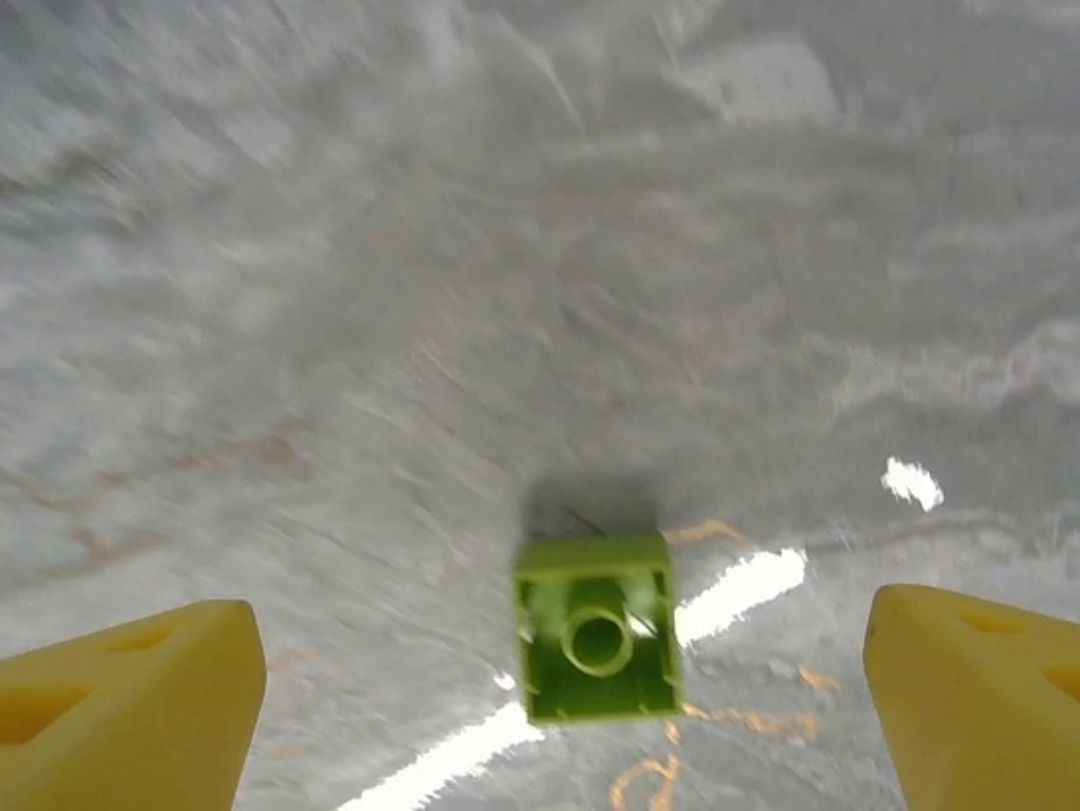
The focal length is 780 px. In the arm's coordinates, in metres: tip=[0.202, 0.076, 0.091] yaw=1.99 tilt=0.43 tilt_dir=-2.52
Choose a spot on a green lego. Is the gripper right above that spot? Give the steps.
Green lego: at (594, 598)
Going straight down, the gripper lands at: (593, 487)
Offset right in the picture ~ 0.000 m
Offset up in the picture ~ -0.019 m
Picture right, in the arm's axes = (cos(yaw), sin(yaw)) = (cos(1.99), sin(1.99)) = (-0.407, 0.913)
Picture up, in the arm's axes = (-sin(yaw), cos(yaw)) = (-0.913, -0.407)
Move = offset right * picture right + offset up * picture up = 0.000 * (-0.407, 0.913) + (-0.019) * (-0.913, -0.407) = (0.017, 0.008) m
Goal = tip + move = (0.202, 0.076) + (0.017, 0.008) = (0.219, 0.084) m
Length of the move = sqrt(0.017**2 + 0.008**2) = 0.019 m
Lined up (within 0.02 m)? 0.019 < 0.02, so yes
